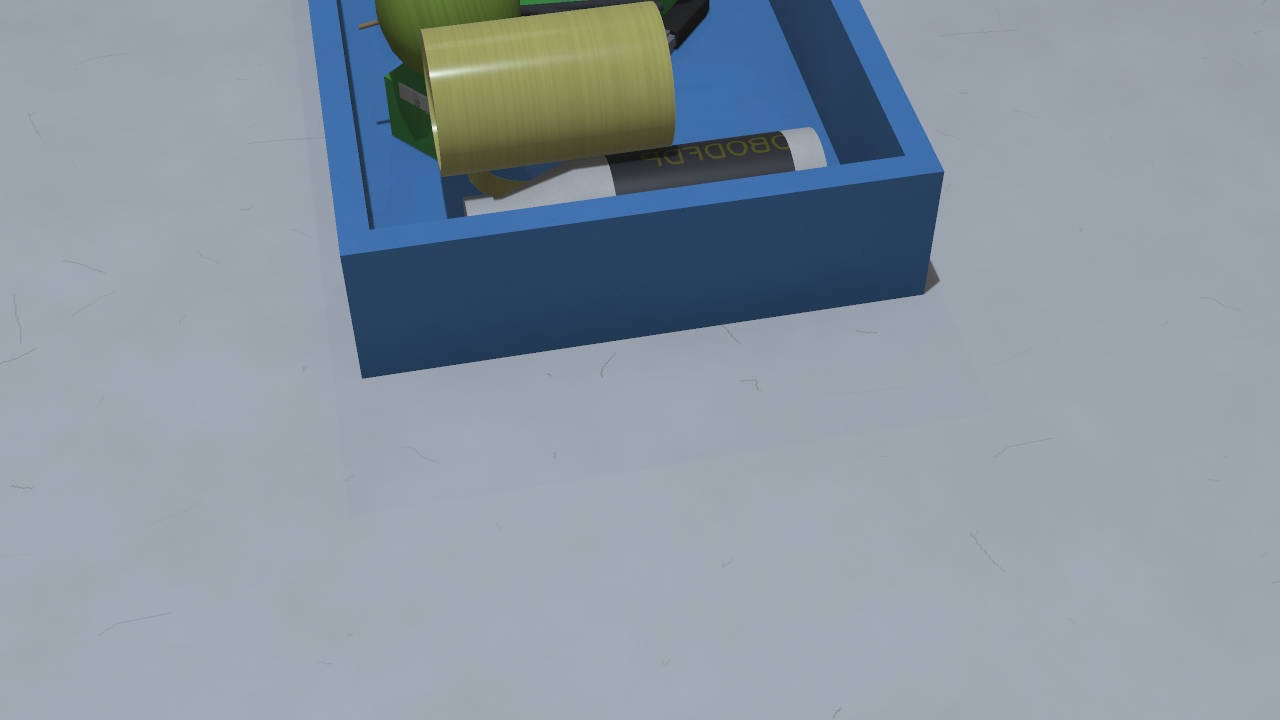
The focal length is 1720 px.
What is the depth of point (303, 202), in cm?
83.9
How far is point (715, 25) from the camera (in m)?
0.932
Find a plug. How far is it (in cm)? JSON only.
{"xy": [683, 20], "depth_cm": 91.5}
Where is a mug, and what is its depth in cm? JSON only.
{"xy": [547, 90], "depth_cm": 74.3}
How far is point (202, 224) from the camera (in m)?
0.829
